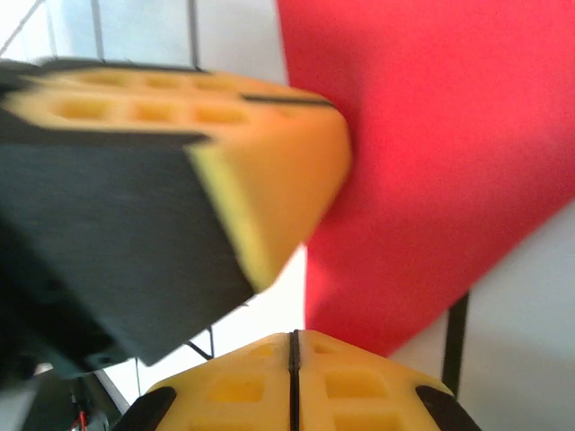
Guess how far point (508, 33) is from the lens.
2.4 inches

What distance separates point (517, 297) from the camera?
2.6 inches

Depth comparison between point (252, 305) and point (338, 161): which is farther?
point (252, 305)

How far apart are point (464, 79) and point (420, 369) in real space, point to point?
2.6 inches

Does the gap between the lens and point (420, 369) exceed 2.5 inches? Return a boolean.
true

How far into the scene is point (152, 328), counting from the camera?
2.9 inches

